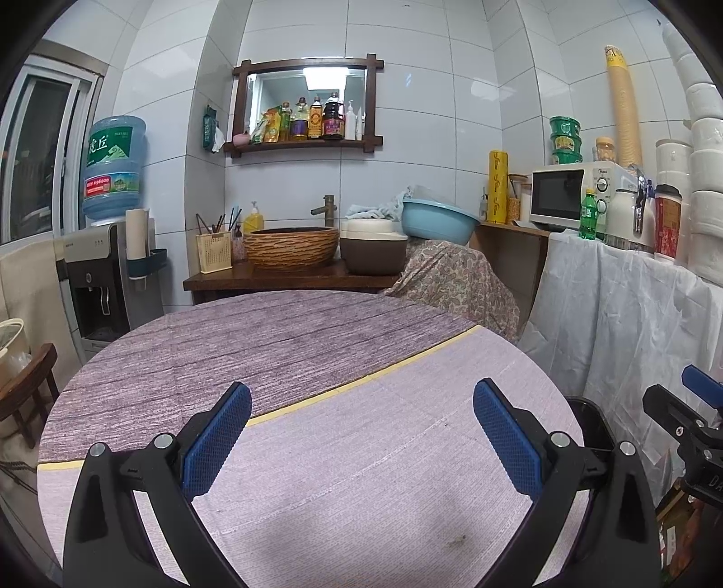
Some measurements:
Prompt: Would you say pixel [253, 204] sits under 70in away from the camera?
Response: Yes.

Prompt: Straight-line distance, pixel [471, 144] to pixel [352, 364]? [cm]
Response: 142.0cm.

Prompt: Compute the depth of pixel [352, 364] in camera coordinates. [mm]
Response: 405mm.

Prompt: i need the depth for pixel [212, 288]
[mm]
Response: 918mm.

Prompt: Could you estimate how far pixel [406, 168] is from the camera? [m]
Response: 1.279m.

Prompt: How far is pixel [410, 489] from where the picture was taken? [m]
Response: 0.203m.

